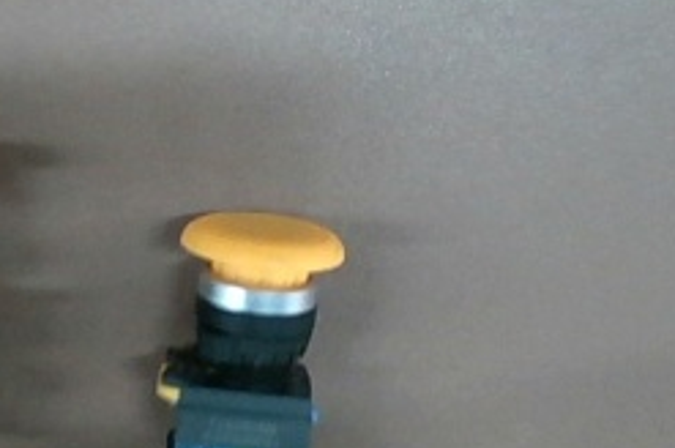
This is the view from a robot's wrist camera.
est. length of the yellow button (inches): 1.4
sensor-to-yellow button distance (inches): 9.7
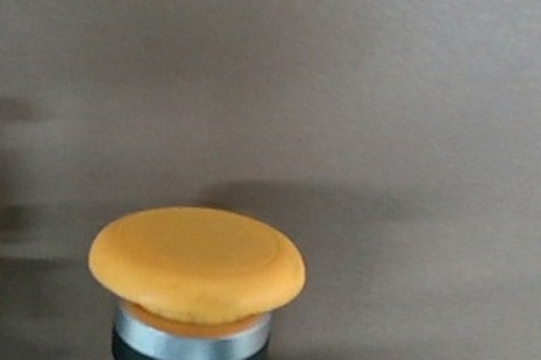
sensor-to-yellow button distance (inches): 4.6
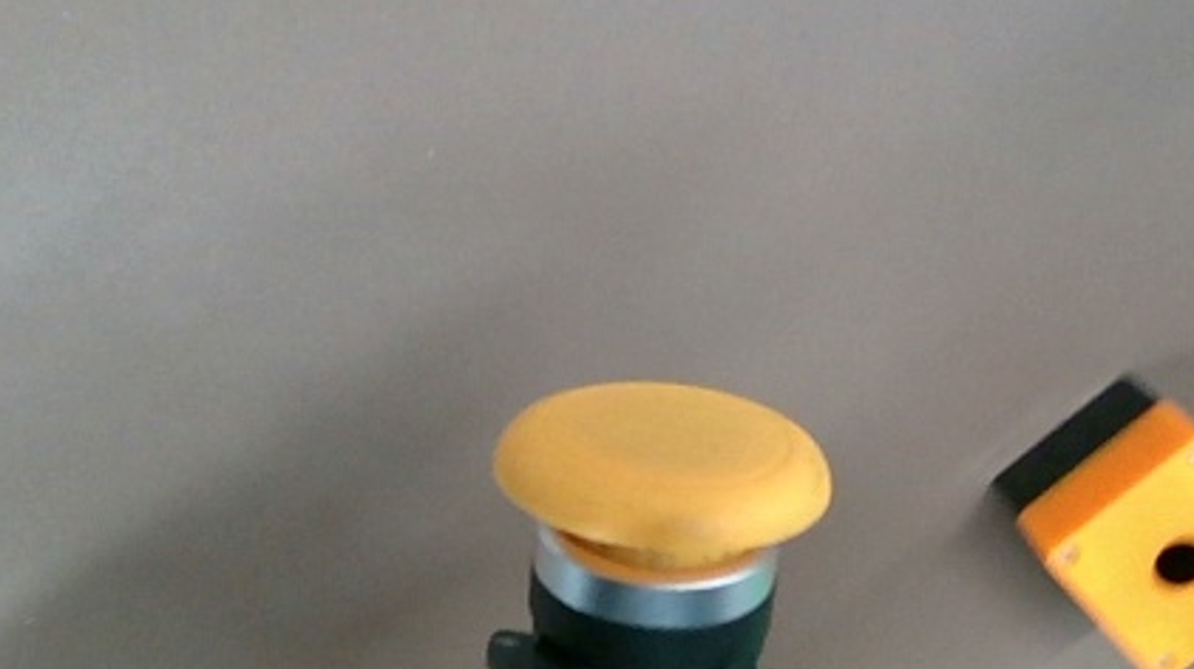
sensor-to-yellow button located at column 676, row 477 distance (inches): 4.7
